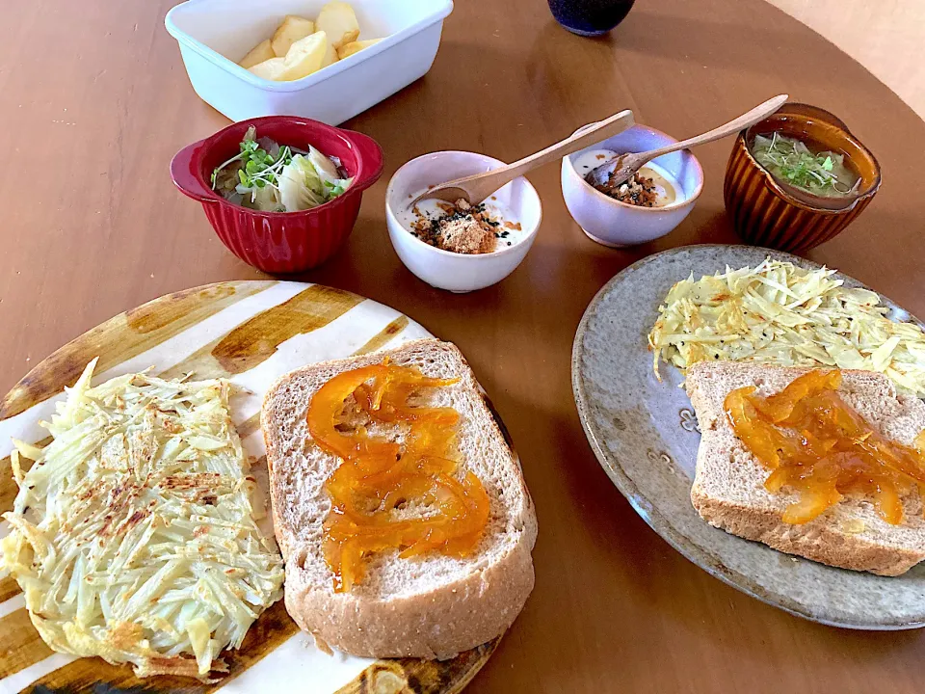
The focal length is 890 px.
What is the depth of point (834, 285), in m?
0.519
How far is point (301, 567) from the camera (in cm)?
39.1
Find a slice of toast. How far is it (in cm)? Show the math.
Position in the image: (395, 582)
Opposite edges: (320, 365), (462, 649)
Size in the image = sqrt((462 - 320)^2 + (649 - 365)^2) = 318 px
Physical size ≈ 14.1 cm
Distance = focal length * physical size / size in the image = 890 * 14.1 / 318 = 39.5 cm
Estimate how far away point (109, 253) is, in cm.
50.8
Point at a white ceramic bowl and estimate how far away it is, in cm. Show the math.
Position in the image: (449, 261)
Opposite edges: (389, 184), (522, 257)
Size in the image = sqrt((522 - 389)^2 + (257 - 184)^2) = 152 px
Physical size ≈ 8.5 cm
Distance = focal length * physical size / size in the image = 890 * 8.5 / 152 = 49.8 cm
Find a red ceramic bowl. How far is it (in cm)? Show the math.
Position in the image: (280, 227)
Opposite edges: (174, 183), (375, 181)
Size in the image = sqrt((375 - 174)^2 + (183 - 181)^2) = 201 px
Physical size ≈ 10.8 cm
Distance = focal length * physical size / size in the image = 890 * 10.8 / 201 = 47.8 cm
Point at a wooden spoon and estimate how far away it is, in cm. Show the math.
Position in the image: (526, 165)
Opposite edges: (409, 205), (632, 119)
Size in the image = sqrt((632 - 409)^2 + (205 - 119)^2) = 239 px
Physical size ≈ 13.8 cm
Distance = focal length * physical size / size in the image = 890 * 13.8 / 239 = 51.4 cm
